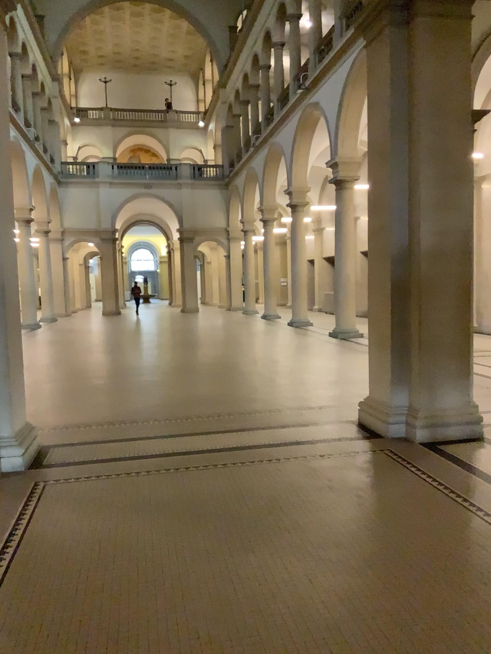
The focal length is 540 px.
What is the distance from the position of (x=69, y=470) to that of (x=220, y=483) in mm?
1277

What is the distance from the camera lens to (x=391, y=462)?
4523 millimetres

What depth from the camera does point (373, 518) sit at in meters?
3.49

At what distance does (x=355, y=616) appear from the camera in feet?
8.17

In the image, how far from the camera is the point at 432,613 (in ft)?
8.17

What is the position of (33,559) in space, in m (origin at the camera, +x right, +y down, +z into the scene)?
(-1.19, 1.35, 3.07)

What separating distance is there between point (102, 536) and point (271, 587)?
1169mm

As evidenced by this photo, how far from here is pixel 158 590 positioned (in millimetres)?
2744

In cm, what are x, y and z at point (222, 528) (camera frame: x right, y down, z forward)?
(-14, 131, 341)

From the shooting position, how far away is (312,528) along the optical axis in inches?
133

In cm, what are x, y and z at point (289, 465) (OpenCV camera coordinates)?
(37, 122, 455)

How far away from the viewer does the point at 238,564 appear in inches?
117

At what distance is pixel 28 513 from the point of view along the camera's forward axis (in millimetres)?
3654

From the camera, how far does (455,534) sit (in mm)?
3256
